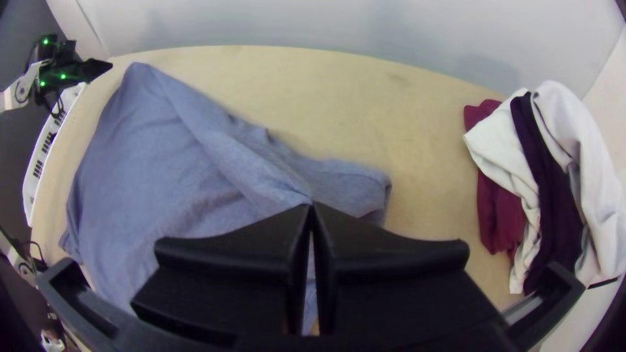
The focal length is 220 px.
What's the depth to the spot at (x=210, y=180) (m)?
0.249 m
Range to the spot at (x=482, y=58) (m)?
0.364 m
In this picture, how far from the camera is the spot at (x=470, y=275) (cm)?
17.9 cm
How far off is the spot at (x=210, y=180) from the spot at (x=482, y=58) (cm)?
56.7 cm
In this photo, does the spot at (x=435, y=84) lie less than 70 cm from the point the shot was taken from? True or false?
True
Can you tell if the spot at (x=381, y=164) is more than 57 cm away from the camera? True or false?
False
